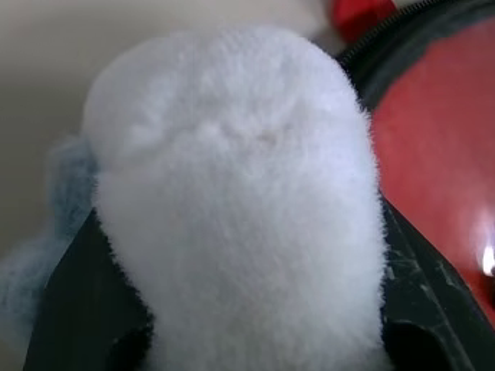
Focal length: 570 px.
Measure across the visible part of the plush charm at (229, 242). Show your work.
Actual size ≈ 3.4 cm
Edges: (118, 262), (380, 216)
Size in the image = √((380 - 118)² + (262 - 216)²) = 266 px
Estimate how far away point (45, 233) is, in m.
0.101
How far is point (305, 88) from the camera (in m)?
0.075
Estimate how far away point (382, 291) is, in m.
0.067
